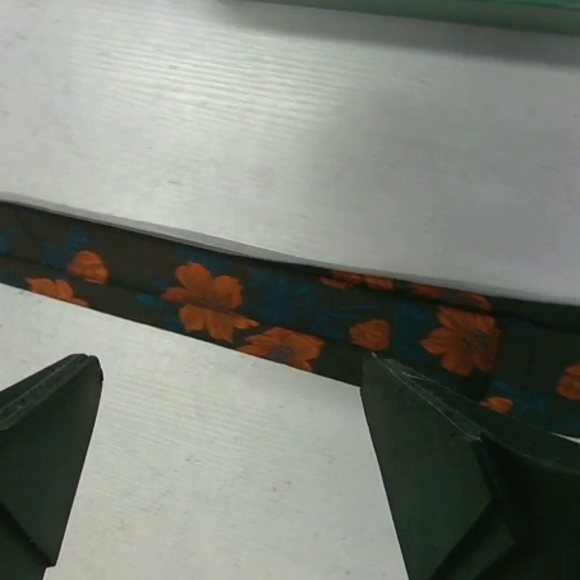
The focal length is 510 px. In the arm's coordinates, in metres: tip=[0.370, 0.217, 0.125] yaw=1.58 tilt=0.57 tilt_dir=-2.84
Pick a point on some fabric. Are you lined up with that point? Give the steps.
Fabric: pixel (556, 366)
Spot straight below the gripper: (266, 234)
Gap right in the picture ≈ 0.144 m
Gap up in the picture ≈ -0.053 m
Picture right, in the arm's axes = (cos(yaw), sin(yaw)) = (cos(1.58), sin(1.58)) = (-0.009, 1.000)
Picture up, in the arm's axes = (-sin(yaw), cos(yaw)) = (-1.000, -0.009)
Move = gap right * picture right + gap up * picture up = 0.144 * (-0.009, 1.000) + (-0.053) * (-1.000, -0.009) = (0.052, 0.144) m
Target = tip + move = (0.370, 0.217) + (0.052, 0.144) = (0.422, 0.361) m
Distance to move = sqrt(0.052^2 + 0.144^2) = 0.153 m
Lined up (within 0.02 m)? 0.153 >= 0.02, so no
